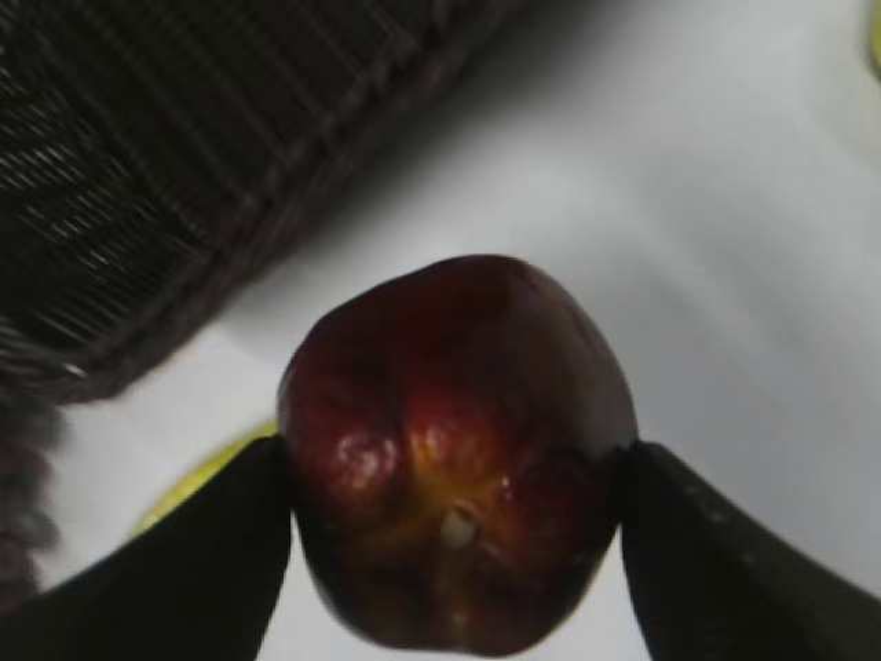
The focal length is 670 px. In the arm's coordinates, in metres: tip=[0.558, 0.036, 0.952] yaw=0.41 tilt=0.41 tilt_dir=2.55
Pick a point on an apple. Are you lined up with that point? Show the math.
Apple: pixel (456, 456)
Going straight down, the gripper lands at: (456, 493)
Gap right in the image: about 0.004 m
Gap up in the image: about 0.012 m
Image right, in the arm's axes = (cos(yaw), sin(yaw)) = (cos(0.41), sin(0.41)) = (0.917, 0.399)
Image up, in the arm's axes = (-sin(yaw), cos(yaw)) = (-0.399, 0.917)
Move = gap right * image right + gap up * image up = 0.004 * (0.917, 0.399) + 0.012 * (-0.399, 0.917) = (-0.001, 0.013) m
Goal = tip + move = (0.558, 0.036) + (-0.001, 0.013) = (0.557, 0.049) m
Distance to move = sqrt((-0.001)^2 + 0.013^2) = 0.013 m
Lined up (within 0.02 m)? 0.013 < 0.02, so yes
